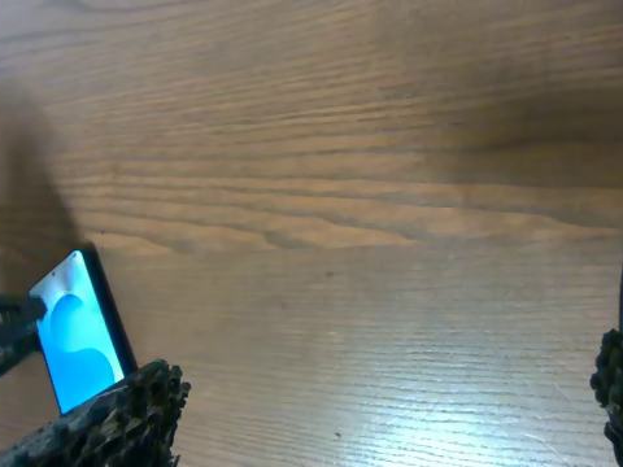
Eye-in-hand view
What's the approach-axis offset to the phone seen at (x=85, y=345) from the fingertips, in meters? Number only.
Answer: 0.18
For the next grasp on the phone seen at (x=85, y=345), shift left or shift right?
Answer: left
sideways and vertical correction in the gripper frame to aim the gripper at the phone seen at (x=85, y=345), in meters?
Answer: left 0.22; down 0.14
